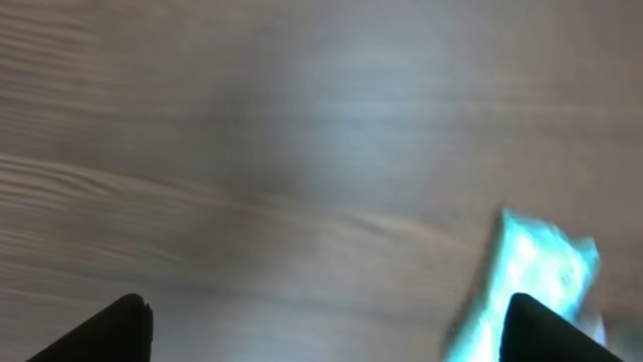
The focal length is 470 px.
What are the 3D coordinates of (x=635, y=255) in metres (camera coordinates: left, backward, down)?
(-0.253, -0.377, 0.060)

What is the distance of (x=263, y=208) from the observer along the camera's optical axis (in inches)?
13.63

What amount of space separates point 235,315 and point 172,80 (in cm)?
18.0

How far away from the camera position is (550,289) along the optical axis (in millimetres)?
352

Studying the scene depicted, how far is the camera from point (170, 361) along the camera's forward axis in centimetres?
35.5

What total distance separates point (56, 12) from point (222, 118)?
0.137 m

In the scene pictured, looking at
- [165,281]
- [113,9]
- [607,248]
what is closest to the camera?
[113,9]

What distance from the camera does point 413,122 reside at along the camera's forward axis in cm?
34.8

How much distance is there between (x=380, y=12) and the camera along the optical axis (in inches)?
13.22

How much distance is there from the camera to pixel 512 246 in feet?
1.140

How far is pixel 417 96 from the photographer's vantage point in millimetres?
346

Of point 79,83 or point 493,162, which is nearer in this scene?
point 79,83

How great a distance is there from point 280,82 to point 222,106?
0.151 feet

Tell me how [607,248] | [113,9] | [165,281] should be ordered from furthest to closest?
[607,248] > [165,281] > [113,9]

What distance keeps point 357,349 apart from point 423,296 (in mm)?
65

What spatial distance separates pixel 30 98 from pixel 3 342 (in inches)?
7.10

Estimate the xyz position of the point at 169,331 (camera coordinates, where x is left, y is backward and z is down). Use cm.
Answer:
(11.4, -35.2, 11.2)

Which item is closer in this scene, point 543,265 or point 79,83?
point 79,83

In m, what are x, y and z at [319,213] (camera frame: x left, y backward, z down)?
(0.002, -0.350, 0.024)

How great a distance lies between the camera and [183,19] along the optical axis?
325 millimetres

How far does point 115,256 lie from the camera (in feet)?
1.121

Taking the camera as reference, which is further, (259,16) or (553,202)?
(553,202)

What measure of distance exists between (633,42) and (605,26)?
0.027m
